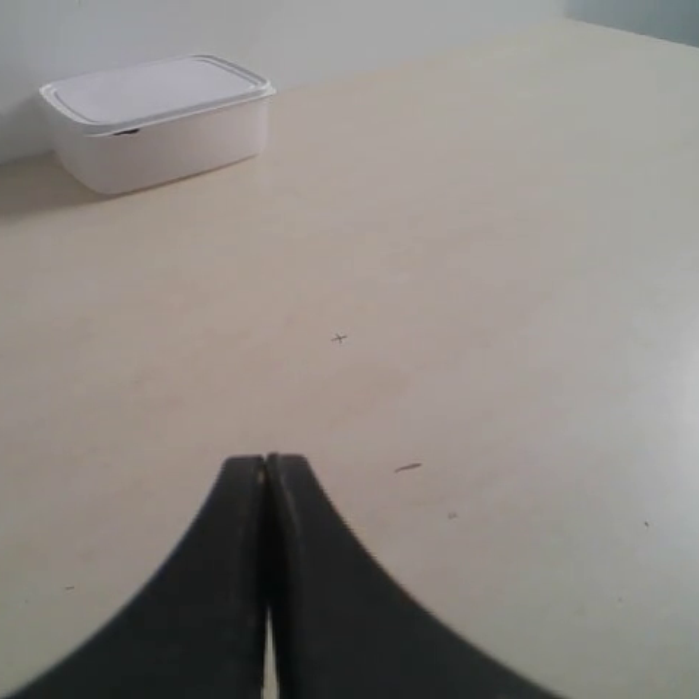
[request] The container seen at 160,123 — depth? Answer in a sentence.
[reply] From the viewpoint of this photo, the container seen at 160,123 is 58.0 cm away.
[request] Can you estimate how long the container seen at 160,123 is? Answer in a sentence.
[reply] End to end, the container seen at 160,123 spans about 19.0 cm.
